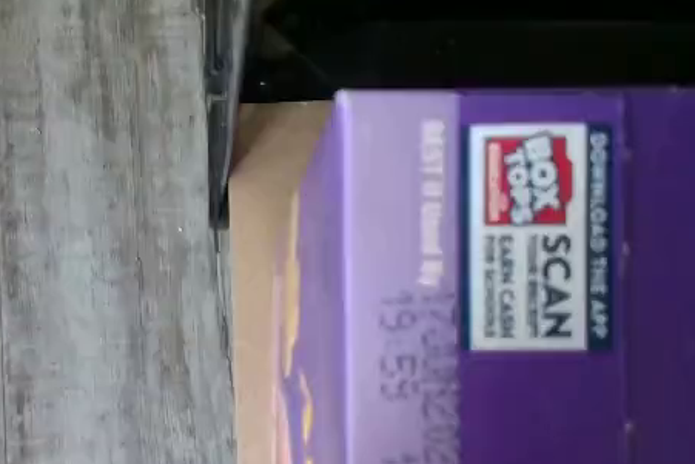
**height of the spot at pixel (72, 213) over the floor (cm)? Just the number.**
0.0

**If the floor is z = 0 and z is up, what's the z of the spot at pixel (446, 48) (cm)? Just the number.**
12.8

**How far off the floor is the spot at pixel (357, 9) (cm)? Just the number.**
13.4

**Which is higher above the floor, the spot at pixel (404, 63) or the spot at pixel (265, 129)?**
spot at pixel (404, 63)

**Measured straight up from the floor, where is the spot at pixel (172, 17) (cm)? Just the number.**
0.0

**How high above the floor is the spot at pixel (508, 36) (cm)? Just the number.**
12.8

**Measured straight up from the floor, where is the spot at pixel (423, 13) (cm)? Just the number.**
13.1

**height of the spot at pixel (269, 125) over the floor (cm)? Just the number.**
7.4

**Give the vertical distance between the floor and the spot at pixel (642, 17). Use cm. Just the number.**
12.8

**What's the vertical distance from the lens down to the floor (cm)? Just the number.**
37.5

